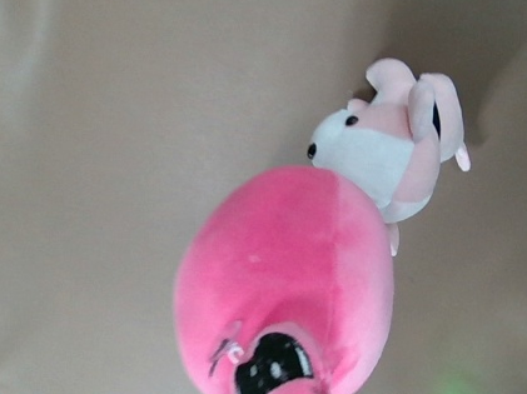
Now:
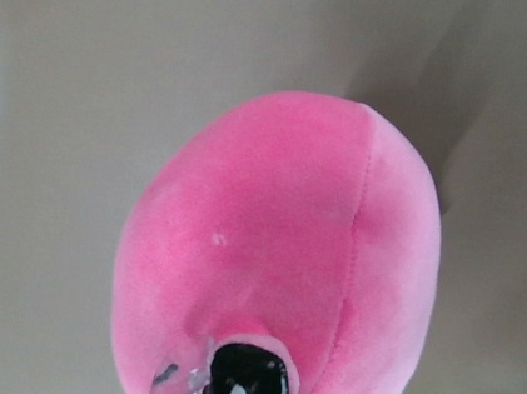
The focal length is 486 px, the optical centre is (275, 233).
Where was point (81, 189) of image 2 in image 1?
[126, 101]
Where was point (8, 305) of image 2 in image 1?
[54, 213]
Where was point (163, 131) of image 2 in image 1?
[206, 45]
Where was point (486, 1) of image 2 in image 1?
out of view
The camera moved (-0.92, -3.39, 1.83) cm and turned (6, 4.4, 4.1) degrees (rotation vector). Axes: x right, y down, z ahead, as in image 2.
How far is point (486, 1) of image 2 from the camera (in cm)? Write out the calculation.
Match in image 1: out of view, so can't triangulate
Depth by eye: about 40.9 cm
